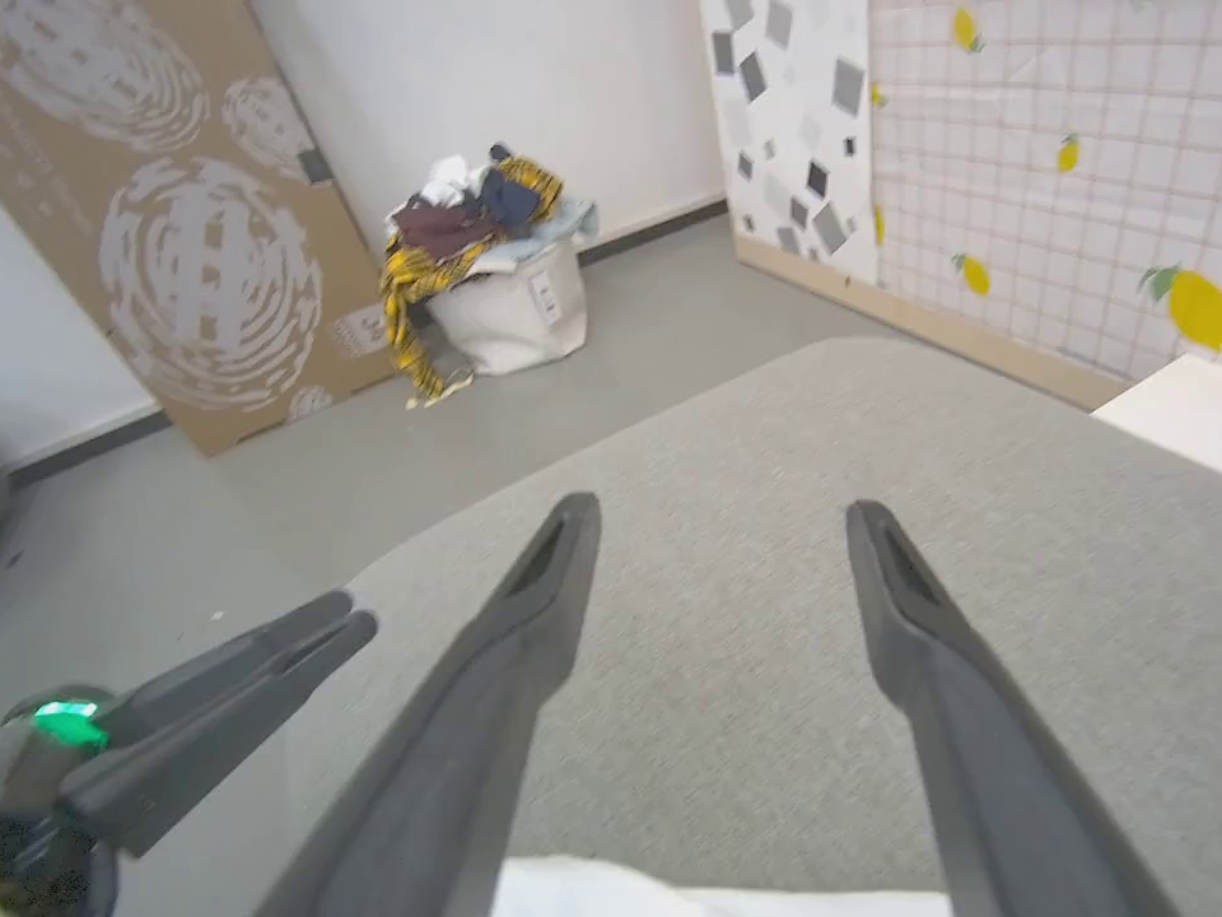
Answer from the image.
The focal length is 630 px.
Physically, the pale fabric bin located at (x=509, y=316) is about 0.32 metres in length.
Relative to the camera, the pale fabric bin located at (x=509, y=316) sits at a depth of 1.37 metres.
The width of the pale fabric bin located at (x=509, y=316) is 0.22 metres.
